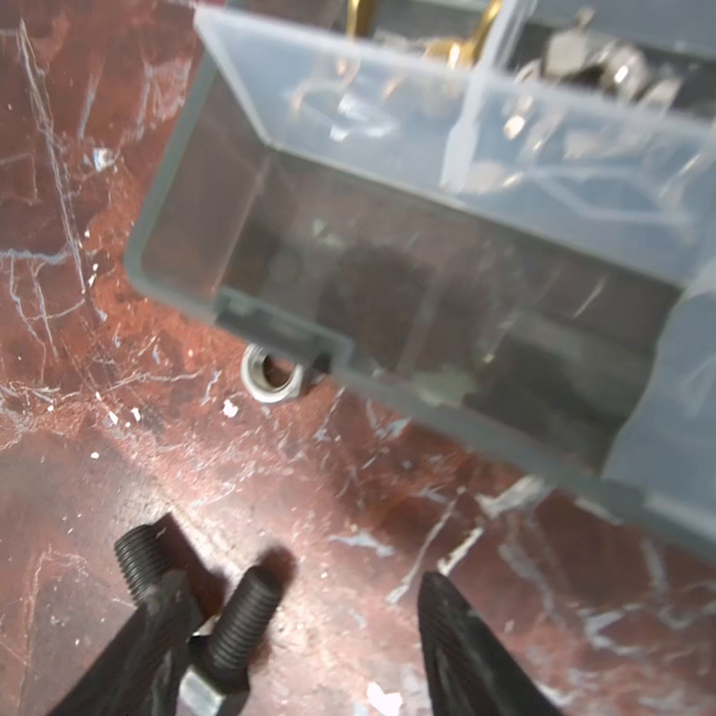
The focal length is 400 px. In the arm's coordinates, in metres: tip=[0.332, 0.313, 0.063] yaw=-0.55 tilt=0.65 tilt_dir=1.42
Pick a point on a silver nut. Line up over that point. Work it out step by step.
Silver nut: at (272, 377)
Going straight down, the gripper lands at: (334, 530)
Error right in the picture ≈ -0.023 m
Error up in the picture ≈ 0.051 m
Picture right, in the arm's axes = (cos(yaw), sin(yaw)) = (cos(-0.55), sin(-0.55)) = (0.853, -0.523)
Picture up, in the arm's axes = (-sin(yaw), cos(yaw)) = (0.523, 0.853)
Move = error right · picture right + error up · picture up = -0.023 · (0.853, -0.523) + 0.051 · (0.523, 0.853) = (0.007, 0.056) m
Goal = tip + move = (0.332, 0.313) + (0.007, 0.056) = (0.339, 0.369) m
Distance to move = √(0.007² + 0.056²) = 0.056 m
Already lined up (within 0.02 m)? 0.056 ≥ 0.02, so no
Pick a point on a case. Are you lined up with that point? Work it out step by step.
Case: at (422, 311)
Going straight down, the gripper lands at: (334, 530)
Error right in the picture ≈ 0.032 m
Error up in the picture ≈ 0.071 m
Picture right, in the arm's axes = (cos(yaw), sin(yaw)) = (cos(-0.55), sin(-0.55)) = (0.853, -0.523)
Picture up, in the arm's axes = (-sin(yaw), cos(yaw)) = (0.523, 0.853)
Move = error right · picture right + error up · picture up = 0.032 · (0.853, -0.523) + 0.071 · (0.523, 0.853) = (0.064, 0.044) m
Goal = tip + move = (0.332, 0.313) + (0.064, 0.044) = (0.396, 0.357) m
Distance to move = √(0.064² + 0.044²) = 0.078 m
Lined up (within 0.02 m)? 0.078 ≥ 0.02, so no
